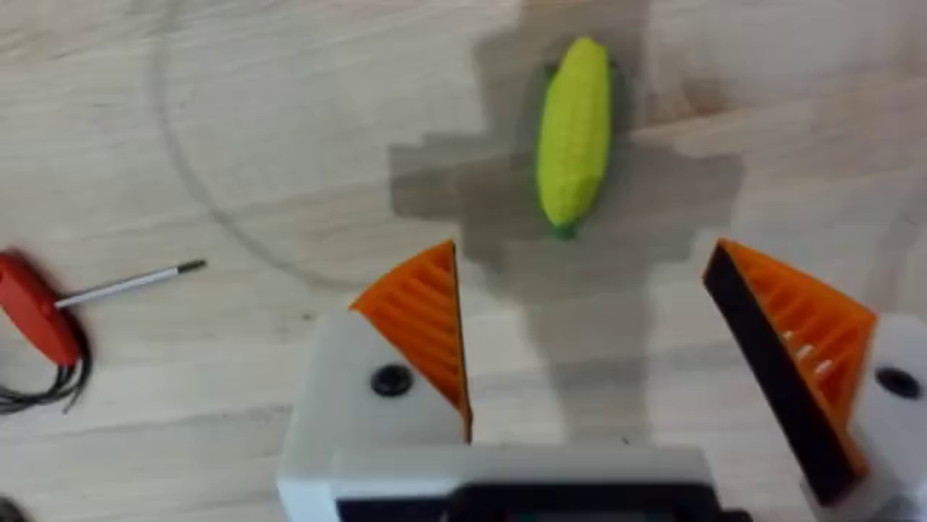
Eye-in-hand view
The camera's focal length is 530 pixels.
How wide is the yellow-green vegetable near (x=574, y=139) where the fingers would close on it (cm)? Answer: It's about 3.2 centimetres across.
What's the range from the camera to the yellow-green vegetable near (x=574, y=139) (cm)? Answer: Roughly 23.9 centimetres from the viewpoint.
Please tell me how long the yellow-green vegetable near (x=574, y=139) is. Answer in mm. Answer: close to 91 millimetres
